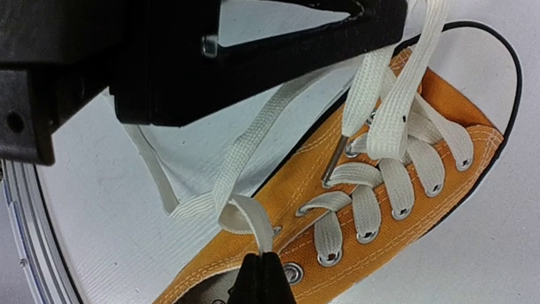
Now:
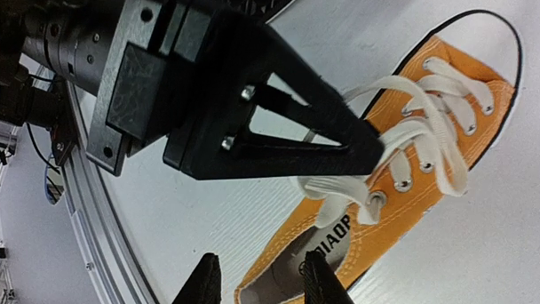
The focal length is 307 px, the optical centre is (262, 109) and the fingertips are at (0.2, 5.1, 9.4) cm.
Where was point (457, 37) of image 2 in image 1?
[437, 58]
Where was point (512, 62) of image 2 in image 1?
[506, 102]
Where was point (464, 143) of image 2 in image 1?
[424, 206]
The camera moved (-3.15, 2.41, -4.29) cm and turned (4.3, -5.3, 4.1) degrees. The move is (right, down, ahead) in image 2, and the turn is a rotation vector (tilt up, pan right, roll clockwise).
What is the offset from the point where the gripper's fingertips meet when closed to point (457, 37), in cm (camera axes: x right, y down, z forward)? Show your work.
In image 1: (437, 58)
Lens distortion: too large to triangulate
Depth: about 16.1 cm
Right of the camera: about 12.2 cm
Down from the camera: about -4.4 cm
Offset = (right, down, depth) - fingertips = (12.2, -4.4, 16.1) - (0.2, 5.1, 9.4) = (12.0, -9.5, 6.7) cm
Would closing now pinch that exact spot? no
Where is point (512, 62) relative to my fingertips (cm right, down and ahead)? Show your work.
In image 1: (506, 102)
Lens distortion: too large to triangulate
Depth: about 13.9 cm
Right of the camera: about 14.8 cm
Down from the camera: about -2.8 cm
Offset = (right, down, depth) - fingertips = (14.8, -2.8, 13.9) - (0.2, 5.1, 9.4) = (14.6, -7.9, 4.5) cm
Would closing now pinch that exact spot? no
